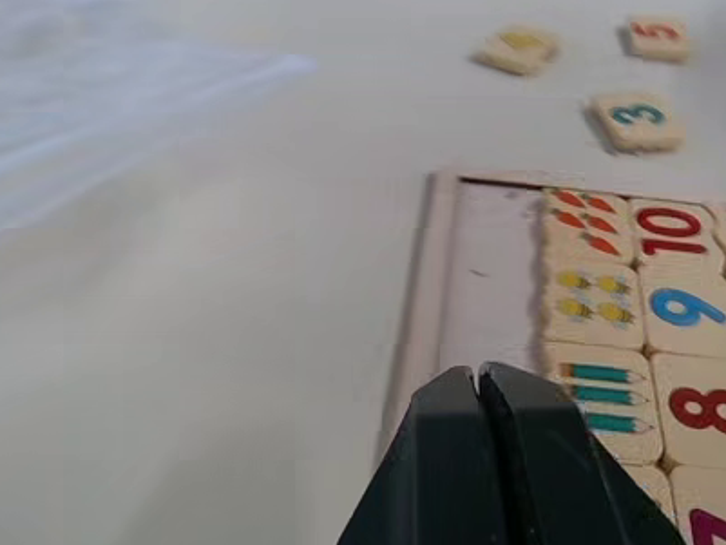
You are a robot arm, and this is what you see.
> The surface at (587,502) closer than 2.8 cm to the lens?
no
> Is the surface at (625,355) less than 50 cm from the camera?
yes
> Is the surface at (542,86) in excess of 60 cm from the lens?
no
